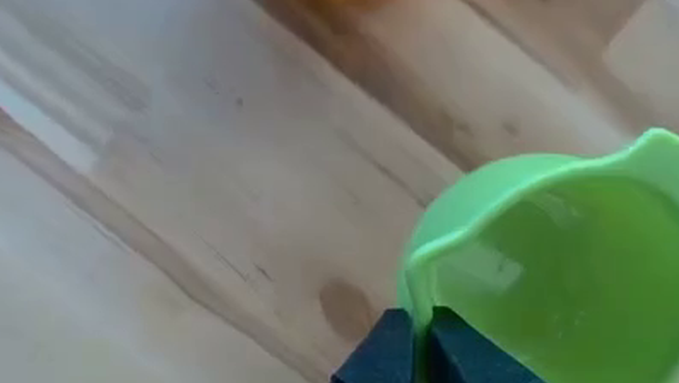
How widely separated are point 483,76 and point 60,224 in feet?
0.537

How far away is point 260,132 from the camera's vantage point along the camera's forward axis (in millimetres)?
202

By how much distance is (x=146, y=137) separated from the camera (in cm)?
20.7

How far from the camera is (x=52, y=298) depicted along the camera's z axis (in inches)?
8.37

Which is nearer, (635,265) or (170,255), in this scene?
(635,265)

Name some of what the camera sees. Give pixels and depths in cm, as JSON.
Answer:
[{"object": "green cup", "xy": [587, 272], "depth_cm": 13.0}]

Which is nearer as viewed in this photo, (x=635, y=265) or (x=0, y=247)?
(x=635, y=265)

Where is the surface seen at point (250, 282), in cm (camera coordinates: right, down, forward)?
(-3.3, 3.4, 20.4)

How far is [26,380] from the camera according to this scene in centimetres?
21.5

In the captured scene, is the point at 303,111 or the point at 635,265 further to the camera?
the point at 303,111

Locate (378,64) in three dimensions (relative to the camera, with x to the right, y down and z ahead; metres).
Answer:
(0.014, -0.044, 0.197)

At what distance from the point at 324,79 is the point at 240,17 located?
0.037m

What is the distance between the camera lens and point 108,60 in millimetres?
207

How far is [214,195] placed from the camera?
0.205m

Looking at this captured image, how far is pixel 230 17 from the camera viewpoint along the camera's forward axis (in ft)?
0.664

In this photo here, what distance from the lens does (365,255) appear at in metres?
0.200

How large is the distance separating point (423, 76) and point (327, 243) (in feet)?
0.223

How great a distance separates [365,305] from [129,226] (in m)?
0.092
